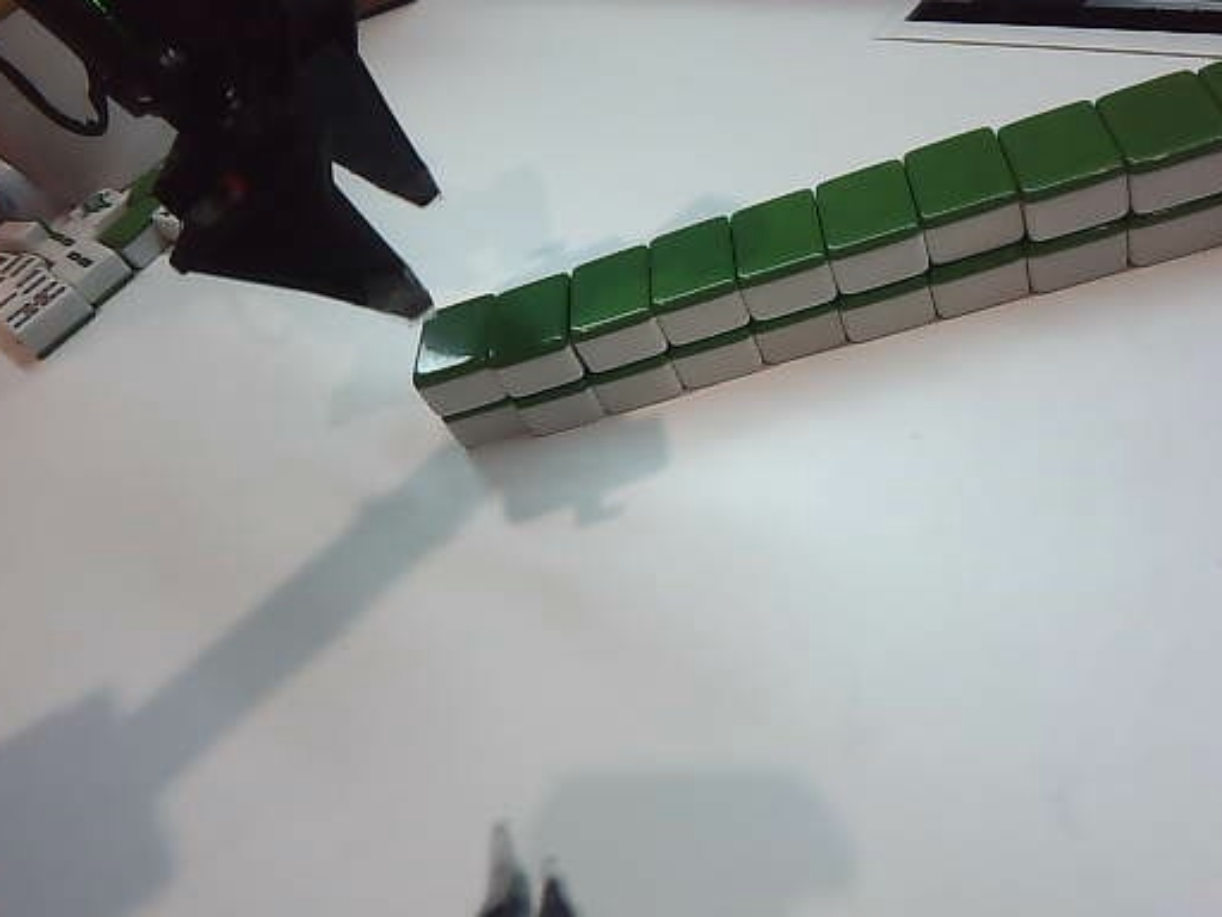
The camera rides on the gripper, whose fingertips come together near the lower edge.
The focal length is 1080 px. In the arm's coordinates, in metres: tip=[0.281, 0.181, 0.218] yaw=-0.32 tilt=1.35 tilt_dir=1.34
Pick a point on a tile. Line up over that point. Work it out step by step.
Tile: pixel (1065, 161)
Where the gripper would land: below the picture
Gap right in the picture ≈ 0.105 m
Gap up in the picture ≈ 0.289 m
Picture right, in the arm's axes = (cos(yaw), sin(yaw)) = (cos(-0.32), sin(-0.32)) = (0.949, -0.315)
Picture up, in the arm's axes = (-sin(yaw), cos(yaw)) = (0.315, 0.949)
Move = gap right × picture right + gap up × picture up = 0.105 × (0.949, -0.315) + 0.289 × (0.315, 0.949) = (0.191, 0.241) m
Target = tip + move = (0.281, 0.181) + (0.191, 0.241) = (0.472, 0.422) m
Length of the move = √(0.191² + 0.241²) = 0.308 m
Lined up before the move (within 0.02 m)? 0.308 ≥ 0.02, so no
